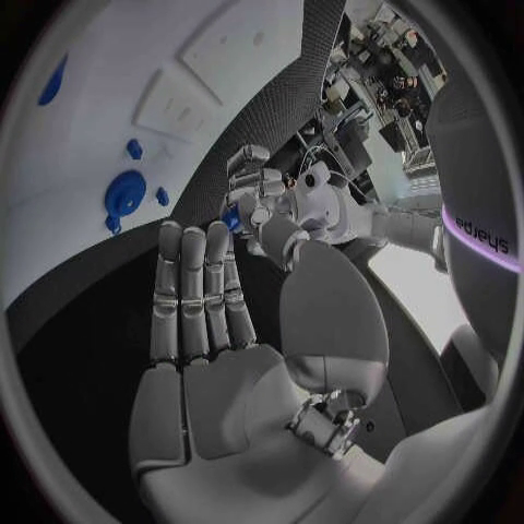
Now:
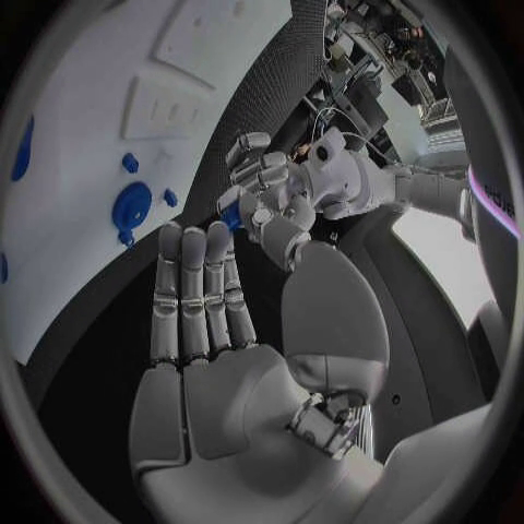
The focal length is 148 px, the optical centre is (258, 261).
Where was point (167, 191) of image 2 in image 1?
[161, 189]
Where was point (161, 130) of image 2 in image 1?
[169, 128]
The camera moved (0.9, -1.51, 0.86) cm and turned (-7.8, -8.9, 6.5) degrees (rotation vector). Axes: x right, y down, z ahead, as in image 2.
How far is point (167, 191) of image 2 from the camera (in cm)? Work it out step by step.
Match in image 1: (161, 189)
Lens distortion: too large to triangulate
Depth by eye ≈ 21.4 cm
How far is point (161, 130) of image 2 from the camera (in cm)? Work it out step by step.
Match in image 1: (169, 128)
Lens distortion: too large to triangulate
Depth by eye ≈ 12.4 cm
